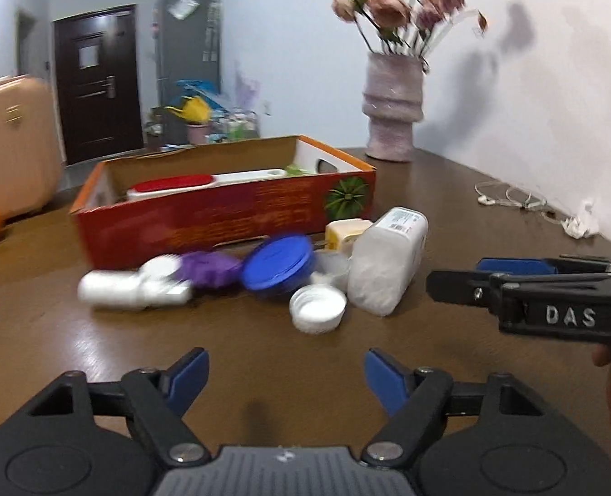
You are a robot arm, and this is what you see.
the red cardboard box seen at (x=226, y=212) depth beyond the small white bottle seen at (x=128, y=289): 3.3 inches
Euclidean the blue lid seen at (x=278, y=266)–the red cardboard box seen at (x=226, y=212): 3.6 inches
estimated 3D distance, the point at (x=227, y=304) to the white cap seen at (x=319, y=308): 3.1 inches
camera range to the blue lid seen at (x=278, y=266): 10.8 inches
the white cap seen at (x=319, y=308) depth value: 9.9 inches
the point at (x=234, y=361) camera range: 8.6 inches
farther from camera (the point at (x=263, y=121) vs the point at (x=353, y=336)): The point at (x=263, y=121)
